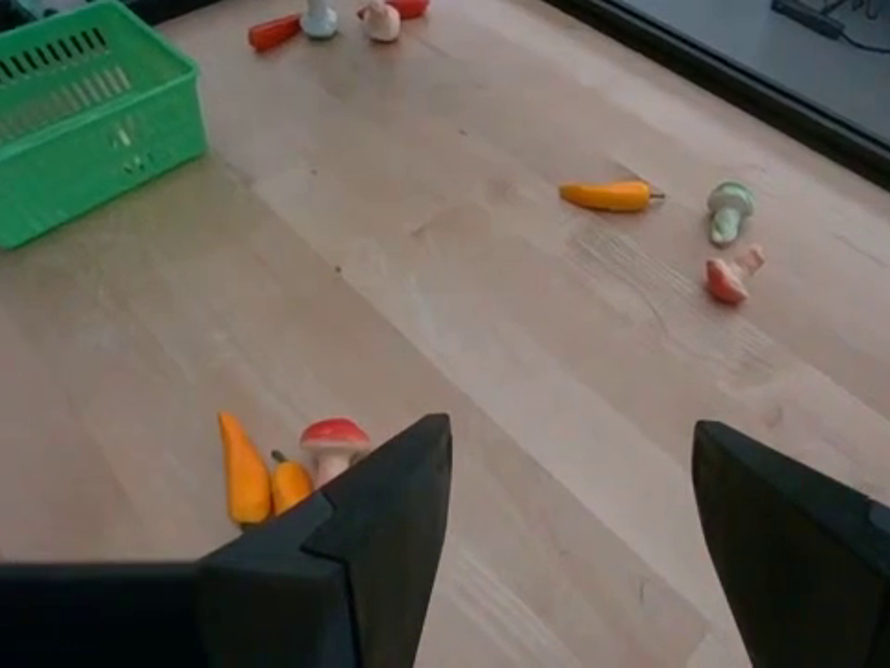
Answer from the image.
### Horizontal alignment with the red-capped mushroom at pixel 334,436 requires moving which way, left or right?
left

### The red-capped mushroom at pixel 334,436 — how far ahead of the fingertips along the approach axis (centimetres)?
I'd say 12.8 centimetres.

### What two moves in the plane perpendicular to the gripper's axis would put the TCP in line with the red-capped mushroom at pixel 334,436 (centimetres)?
You'd move 9.1 centimetres to the left and 7.3 centimetres down.

